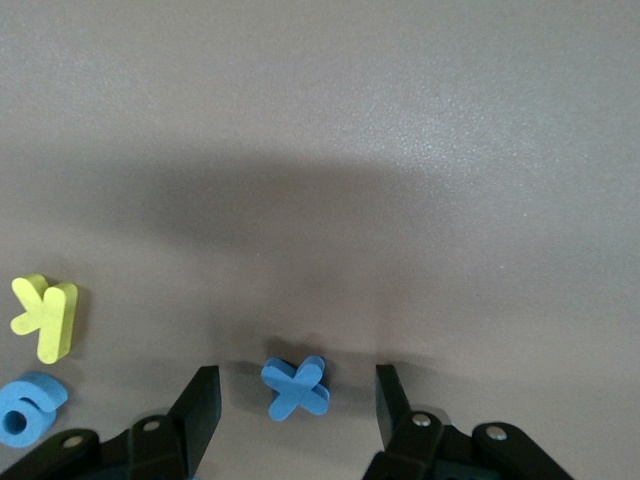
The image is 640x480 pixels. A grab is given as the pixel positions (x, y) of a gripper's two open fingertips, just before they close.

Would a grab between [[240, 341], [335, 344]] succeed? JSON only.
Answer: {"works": false, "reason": "slips"}

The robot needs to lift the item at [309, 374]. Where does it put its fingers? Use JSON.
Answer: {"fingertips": [[240, 387], [353, 381]]}

